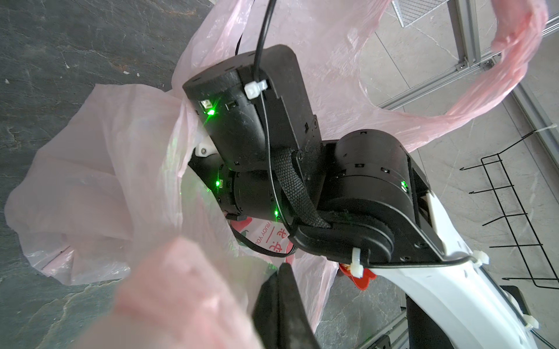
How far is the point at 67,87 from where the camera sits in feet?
0.765

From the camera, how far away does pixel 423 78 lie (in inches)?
29.08

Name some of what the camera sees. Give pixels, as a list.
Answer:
- plastic bag [100, 169]

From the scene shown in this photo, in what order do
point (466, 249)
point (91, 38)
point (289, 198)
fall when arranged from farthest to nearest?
1. point (91, 38)
2. point (466, 249)
3. point (289, 198)

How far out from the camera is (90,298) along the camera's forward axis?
197mm

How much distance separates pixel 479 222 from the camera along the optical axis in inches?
27.87

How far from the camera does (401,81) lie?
0.753m

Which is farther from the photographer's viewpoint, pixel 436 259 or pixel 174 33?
pixel 174 33

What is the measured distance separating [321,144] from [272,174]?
5.1 centimetres

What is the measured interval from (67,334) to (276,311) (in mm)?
248

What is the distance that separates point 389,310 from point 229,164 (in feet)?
2.387

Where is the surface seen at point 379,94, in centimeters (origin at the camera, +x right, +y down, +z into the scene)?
(41.9, -27.9, 81.6)

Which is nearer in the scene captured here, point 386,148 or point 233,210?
point 386,148

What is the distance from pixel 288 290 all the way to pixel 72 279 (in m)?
0.241

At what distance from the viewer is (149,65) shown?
1.015 ft

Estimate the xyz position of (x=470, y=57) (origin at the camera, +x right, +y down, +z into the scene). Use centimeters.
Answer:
(62.1, -32.9, 63.1)

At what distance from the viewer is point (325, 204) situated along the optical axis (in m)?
0.119

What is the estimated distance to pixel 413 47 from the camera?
24.60 inches
